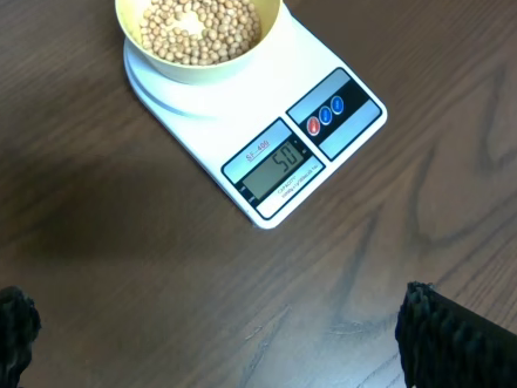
Operator: For the gripper to line up with the bowl located at (x=201, y=72), what vertical move in the tool frame is needed? Roughly is fine.
Robot: up: 2 cm
Operator: How far ahead of your fingertips is the scale located at (x=333, y=131), counting only the way the gripper faces? Roughly is fine.
Robot: 23 cm
Operator: L/R offset to the scale located at (x=333, y=131) from the tips? Roughly is fine.
Robot: right: 9 cm
